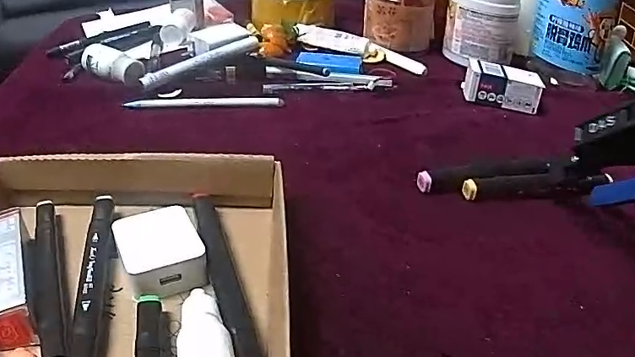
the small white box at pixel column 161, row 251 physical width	4.5 cm.
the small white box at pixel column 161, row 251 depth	27.9 cm.
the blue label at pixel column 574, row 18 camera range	45.1 cm.
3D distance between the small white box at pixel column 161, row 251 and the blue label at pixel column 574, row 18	50.7 cm.
